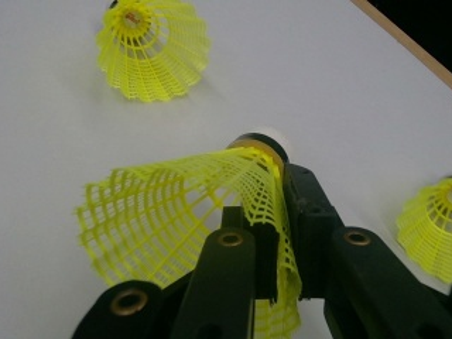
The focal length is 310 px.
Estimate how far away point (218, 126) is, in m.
0.20
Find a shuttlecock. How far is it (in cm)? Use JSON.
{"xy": [154, 44], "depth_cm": 20.5}
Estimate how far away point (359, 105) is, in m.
0.27
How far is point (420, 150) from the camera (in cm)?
25.7
